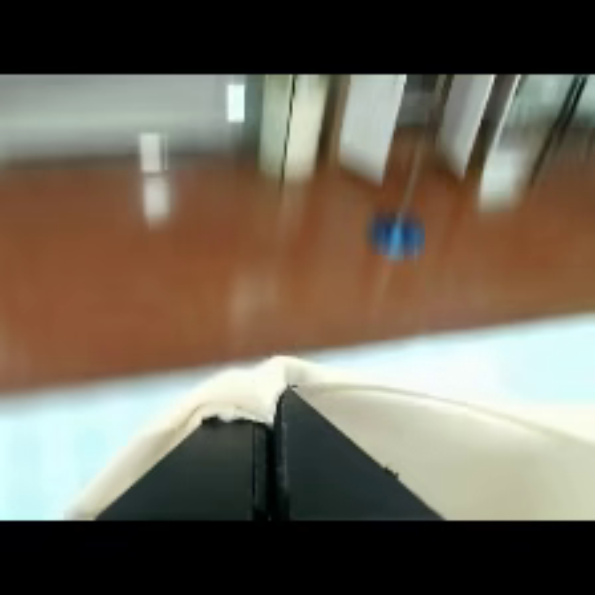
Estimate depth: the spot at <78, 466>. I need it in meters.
0.746 meters
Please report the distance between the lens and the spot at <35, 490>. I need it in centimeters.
71.6 centimeters
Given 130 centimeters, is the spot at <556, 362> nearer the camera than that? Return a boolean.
true
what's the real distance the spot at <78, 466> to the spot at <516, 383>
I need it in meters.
0.626 meters
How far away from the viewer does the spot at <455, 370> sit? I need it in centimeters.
95.2 centimeters
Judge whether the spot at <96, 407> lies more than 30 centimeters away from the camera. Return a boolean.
true
